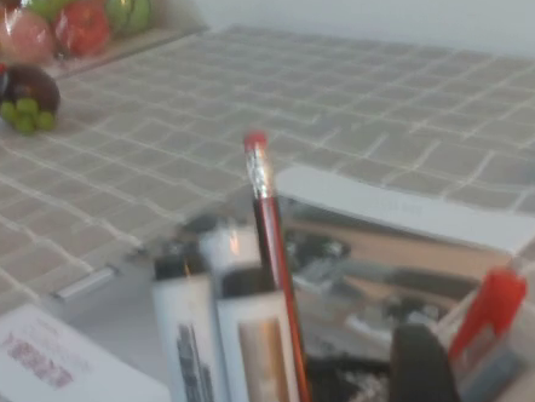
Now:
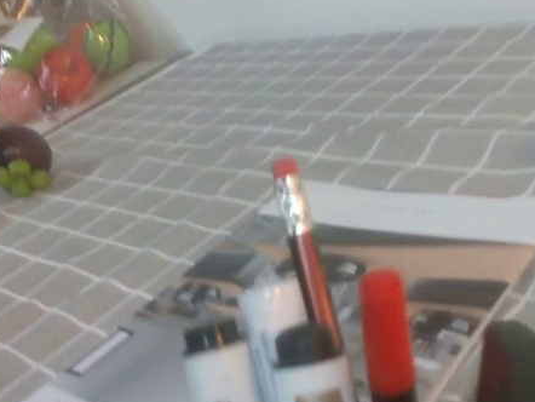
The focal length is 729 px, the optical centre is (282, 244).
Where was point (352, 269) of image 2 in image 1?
[337, 247]
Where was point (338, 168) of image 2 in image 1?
[338, 160]
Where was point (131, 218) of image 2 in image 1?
[130, 172]
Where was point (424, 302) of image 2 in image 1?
[400, 286]
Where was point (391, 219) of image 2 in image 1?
[381, 211]
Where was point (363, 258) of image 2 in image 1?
[349, 240]
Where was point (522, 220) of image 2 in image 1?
[502, 231]
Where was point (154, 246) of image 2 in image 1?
[149, 199]
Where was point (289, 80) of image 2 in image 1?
[302, 72]
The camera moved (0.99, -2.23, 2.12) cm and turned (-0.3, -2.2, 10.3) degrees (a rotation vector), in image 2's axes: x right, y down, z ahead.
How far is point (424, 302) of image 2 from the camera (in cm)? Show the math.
Same point in image 1: (400, 286)
Lens distortion: small
Corrected for the turn = (400, 286) rotated by (0.3, 2.2, -10.3) degrees = (434, 258)
Disparity in y = 258 - 302 = -44 px
Pixels from centre = 258 - 244 = 14 px
Depth = (focal length × move down - pixels from centre × move ahead) / disparity = (729 × (-2.23) - 14 × 2.12) / (-44) = (-1625.67 - 29.68) / (-44) = -1655.35 / (-44) = 37.6 cm
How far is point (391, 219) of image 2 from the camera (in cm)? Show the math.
Same point in image 1: (381, 211)
Lens distortion: small
Corrected for the turn = (381, 211) rotated by (0.3, 2.2, -10.3) degrees = (402, 187)
Disparity in y = 187 - 219 = -32 px
Pixels from centre = 187 - 244 = -57 px
Depth = (focal length × move down - pixels from centre × move ahead) / disparity = (729 × (-2.23) - (-57) × 2.12) / (-32) = (-1625.67 - (-120.84)) / (-32) = -1504.83 / (-32) = 47.0 cm
